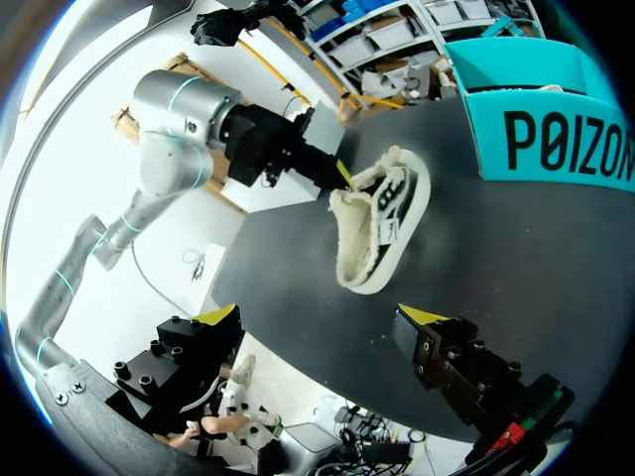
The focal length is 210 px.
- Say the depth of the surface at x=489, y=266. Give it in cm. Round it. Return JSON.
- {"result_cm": 20}
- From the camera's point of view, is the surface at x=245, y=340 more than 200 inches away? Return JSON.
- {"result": false}
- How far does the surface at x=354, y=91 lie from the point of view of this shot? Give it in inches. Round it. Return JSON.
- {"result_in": 80}
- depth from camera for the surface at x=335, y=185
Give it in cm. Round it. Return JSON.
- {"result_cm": 29}
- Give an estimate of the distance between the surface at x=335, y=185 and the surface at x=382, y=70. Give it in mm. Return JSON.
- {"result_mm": 2411}
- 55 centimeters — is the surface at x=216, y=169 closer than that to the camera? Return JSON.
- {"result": false}
